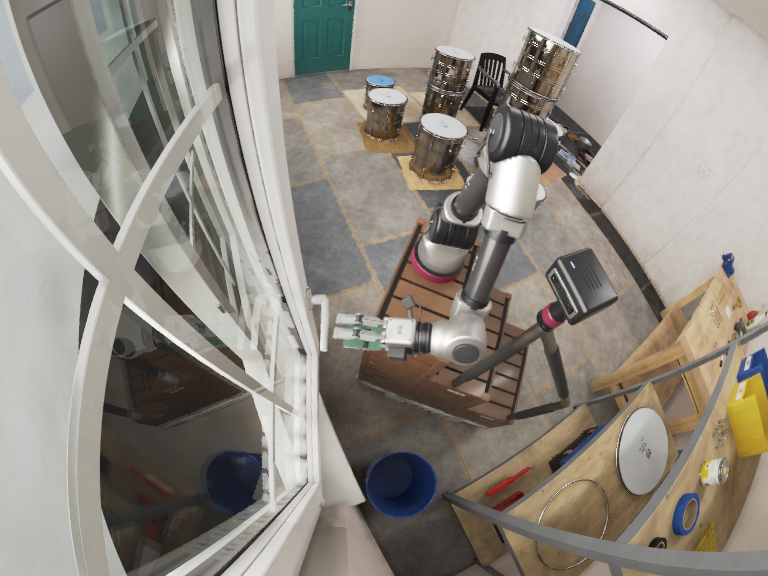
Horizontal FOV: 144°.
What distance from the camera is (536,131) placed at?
1.317ft

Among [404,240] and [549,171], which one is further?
[549,171]

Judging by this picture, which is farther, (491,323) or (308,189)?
(308,189)

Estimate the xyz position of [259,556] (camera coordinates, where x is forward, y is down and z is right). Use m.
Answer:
(0.210, 0.275, -0.128)

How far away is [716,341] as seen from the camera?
1021 millimetres

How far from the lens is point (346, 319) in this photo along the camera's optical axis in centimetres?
60.9

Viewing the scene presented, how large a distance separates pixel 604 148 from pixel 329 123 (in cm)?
293.3

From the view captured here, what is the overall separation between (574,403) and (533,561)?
49.58 inches

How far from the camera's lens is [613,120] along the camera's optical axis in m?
3.272

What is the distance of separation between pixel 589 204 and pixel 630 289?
106.6 cm

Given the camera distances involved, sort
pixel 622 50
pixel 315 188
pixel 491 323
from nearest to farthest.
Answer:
pixel 491 323, pixel 315 188, pixel 622 50

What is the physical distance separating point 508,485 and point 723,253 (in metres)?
2.732

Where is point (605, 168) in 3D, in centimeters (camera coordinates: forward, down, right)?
(253.6, -129.4, 239.9)

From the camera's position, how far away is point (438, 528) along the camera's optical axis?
4.201ft

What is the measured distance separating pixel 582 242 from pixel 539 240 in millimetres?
555

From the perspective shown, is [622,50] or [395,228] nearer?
[395,228]

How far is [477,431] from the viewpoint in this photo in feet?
5.163

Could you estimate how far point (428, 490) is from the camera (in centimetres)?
114.3

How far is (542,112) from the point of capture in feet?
6.332

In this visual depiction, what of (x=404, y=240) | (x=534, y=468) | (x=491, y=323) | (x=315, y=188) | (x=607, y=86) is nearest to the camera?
(x=491, y=323)

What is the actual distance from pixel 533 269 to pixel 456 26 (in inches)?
153.50

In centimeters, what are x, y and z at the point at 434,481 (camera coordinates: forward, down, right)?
(111.4, 82.4, 21.5)

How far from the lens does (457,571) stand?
1147 millimetres
